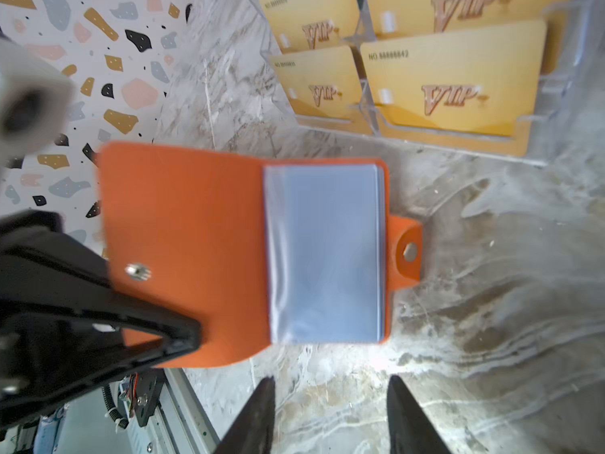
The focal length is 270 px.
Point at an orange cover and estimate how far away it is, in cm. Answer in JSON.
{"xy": [182, 199], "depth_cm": 12.0}
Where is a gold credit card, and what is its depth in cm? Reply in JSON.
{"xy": [310, 23], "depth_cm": 17.2}
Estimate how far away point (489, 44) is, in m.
0.11
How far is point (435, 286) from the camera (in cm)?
14.8
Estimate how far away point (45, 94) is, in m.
0.10
